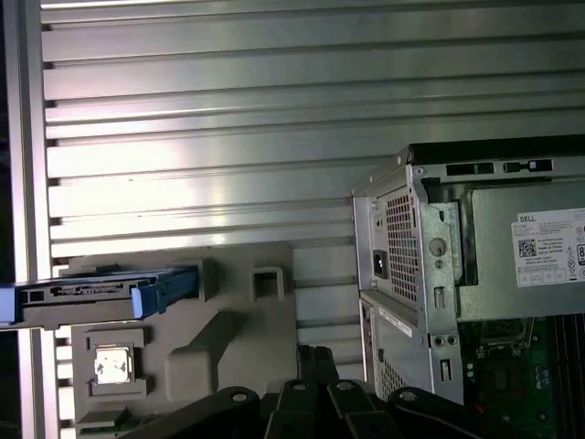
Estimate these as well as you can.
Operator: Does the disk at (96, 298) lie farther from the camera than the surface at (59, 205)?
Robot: No.
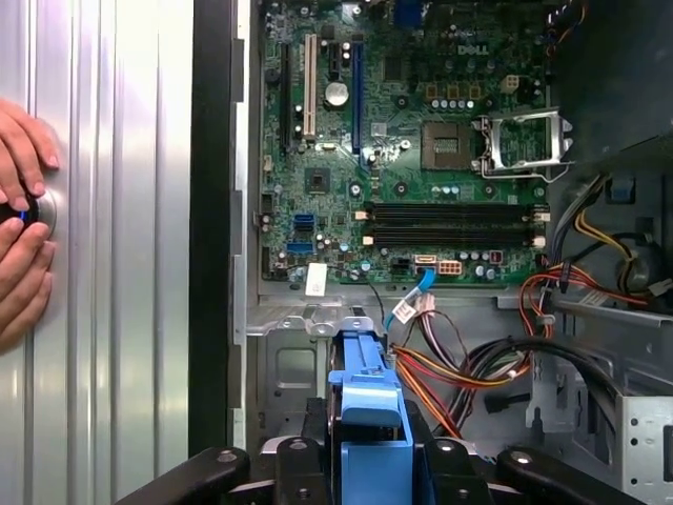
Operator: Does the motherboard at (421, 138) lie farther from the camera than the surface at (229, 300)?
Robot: Yes.
